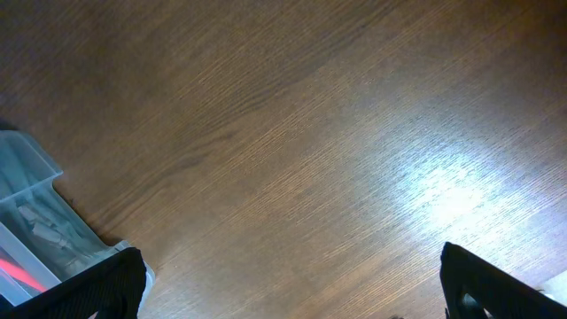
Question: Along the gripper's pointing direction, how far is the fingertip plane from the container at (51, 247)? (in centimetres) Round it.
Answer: Approximately 18 cm.

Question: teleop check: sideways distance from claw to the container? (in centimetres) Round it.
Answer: Maybe 26 cm left.

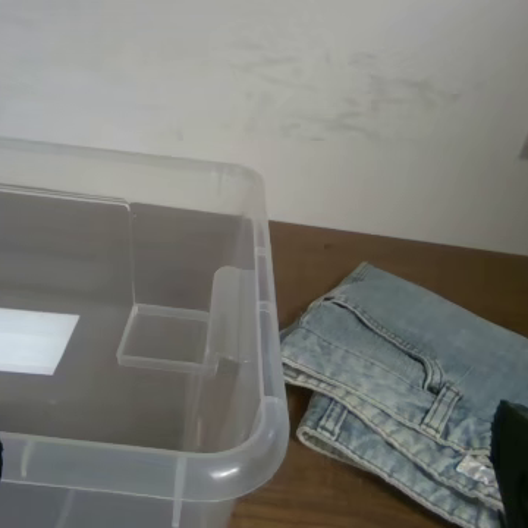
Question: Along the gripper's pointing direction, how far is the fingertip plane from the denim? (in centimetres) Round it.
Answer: Approximately 21 cm.

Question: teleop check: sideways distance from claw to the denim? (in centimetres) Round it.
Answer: Maybe 13 cm right.

